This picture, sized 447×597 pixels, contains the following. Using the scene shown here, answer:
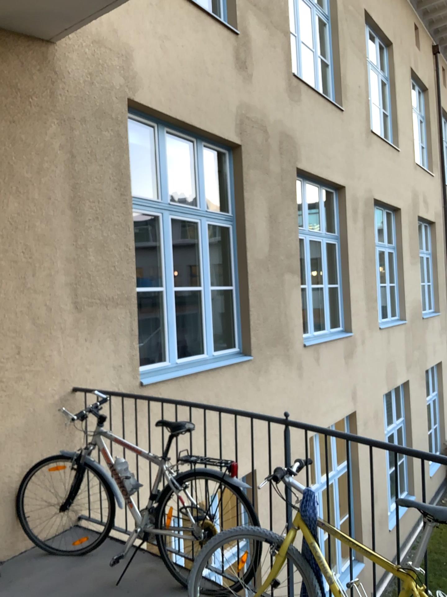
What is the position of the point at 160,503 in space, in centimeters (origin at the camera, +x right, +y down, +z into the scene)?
(-38, 129, 304)

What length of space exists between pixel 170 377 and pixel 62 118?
8.22 ft

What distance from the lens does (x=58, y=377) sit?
12.1 ft

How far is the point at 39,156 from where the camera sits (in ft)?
11.9

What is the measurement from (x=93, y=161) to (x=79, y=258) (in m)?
0.82

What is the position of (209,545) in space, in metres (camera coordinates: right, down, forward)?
(-0.06, 1.24, 2.44)

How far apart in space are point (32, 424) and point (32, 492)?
0.47m

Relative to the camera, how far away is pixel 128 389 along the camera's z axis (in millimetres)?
4238

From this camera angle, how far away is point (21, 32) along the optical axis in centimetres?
350

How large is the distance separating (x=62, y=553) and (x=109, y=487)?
544mm

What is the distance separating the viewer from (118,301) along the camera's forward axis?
14.0 ft

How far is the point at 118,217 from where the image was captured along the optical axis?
14.0ft

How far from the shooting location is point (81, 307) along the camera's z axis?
3.89 metres

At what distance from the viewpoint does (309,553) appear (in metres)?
2.20

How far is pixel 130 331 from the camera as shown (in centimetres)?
433

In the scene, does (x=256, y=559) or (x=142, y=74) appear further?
(x=142, y=74)

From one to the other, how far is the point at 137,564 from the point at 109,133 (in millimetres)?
3262

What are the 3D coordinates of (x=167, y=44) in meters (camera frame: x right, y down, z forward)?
(-0.53, -2.38, 4.82)

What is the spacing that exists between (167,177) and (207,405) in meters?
2.89
